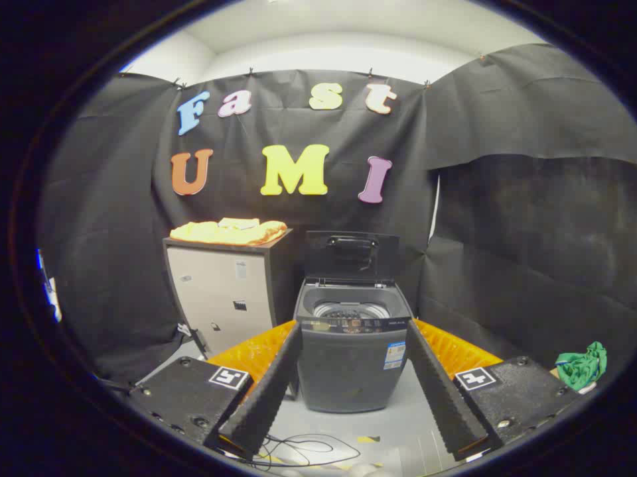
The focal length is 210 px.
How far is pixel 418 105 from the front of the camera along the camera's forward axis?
95.5cm

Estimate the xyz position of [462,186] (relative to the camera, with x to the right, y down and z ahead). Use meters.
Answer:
(0.681, -0.298, 0.830)

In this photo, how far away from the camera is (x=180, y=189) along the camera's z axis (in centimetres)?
112.9

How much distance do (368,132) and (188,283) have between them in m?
1.202

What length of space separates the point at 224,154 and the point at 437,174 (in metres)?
1.249

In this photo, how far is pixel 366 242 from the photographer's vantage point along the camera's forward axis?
0.821 meters

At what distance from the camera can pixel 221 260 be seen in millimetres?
605

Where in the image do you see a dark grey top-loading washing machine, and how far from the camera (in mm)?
(353, 361), 572 mm

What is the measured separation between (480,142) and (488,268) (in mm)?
623

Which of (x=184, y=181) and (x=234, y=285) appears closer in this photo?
(x=234, y=285)

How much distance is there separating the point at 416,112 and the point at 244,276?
1.328 m

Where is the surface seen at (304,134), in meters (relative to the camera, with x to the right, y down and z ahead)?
(-0.101, -0.653, 1.052)

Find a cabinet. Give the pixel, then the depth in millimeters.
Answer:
(223, 298), 646 millimeters

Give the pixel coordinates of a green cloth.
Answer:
[583,364]

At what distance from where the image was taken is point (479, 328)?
25.41 inches

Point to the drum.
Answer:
(351,309)

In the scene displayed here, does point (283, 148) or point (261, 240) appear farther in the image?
point (283, 148)

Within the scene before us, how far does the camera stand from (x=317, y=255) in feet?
2.769

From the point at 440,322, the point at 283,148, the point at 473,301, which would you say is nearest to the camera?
the point at 473,301

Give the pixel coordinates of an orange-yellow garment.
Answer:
(227, 232)

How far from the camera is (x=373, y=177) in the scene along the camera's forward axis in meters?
1.117

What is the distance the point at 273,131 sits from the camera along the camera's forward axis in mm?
1046
